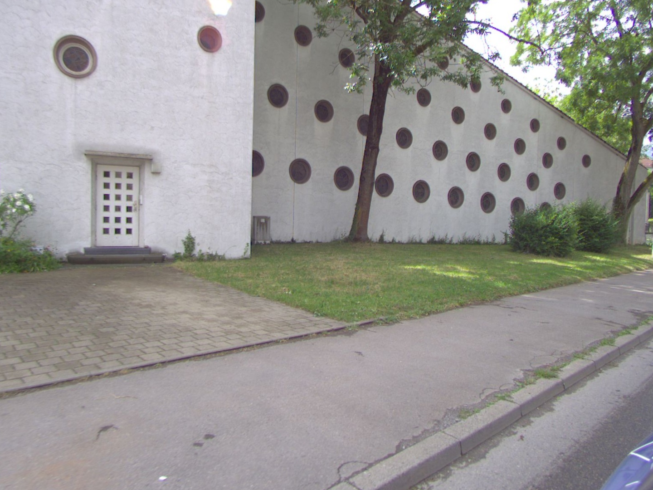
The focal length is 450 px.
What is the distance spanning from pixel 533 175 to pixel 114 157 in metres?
20.7

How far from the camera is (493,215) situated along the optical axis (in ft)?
75.1

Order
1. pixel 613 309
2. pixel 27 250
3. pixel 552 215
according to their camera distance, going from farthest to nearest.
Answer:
1. pixel 552 215
2. pixel 27 250
3. pixel 613 309

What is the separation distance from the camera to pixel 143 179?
1120 cm

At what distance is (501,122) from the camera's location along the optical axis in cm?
2276

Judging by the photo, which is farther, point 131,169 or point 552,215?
point 552,215

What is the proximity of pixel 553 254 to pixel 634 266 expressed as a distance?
2.45 metres

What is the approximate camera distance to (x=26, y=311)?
560 cm

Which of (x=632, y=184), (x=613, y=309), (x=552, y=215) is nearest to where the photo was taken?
(x=613, y=309)

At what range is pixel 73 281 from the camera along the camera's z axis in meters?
7.98

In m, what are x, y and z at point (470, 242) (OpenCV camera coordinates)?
(6.79, -0.13, 22.12)

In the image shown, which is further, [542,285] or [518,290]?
[542,285]

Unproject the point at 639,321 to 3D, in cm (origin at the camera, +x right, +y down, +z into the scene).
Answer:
(483, 114, 753)

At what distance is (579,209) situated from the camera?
20.8 metres

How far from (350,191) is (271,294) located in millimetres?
11987

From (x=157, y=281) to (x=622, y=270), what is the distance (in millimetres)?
14459

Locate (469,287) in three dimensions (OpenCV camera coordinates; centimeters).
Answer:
(277, 80, 918)

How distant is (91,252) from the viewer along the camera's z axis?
10.6m

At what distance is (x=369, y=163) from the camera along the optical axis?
56.0 ft

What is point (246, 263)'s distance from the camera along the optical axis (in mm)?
11312

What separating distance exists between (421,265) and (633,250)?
47.6 ft

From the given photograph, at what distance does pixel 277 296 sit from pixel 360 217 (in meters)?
10.1

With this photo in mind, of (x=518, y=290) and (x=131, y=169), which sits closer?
(x=518, y=290)
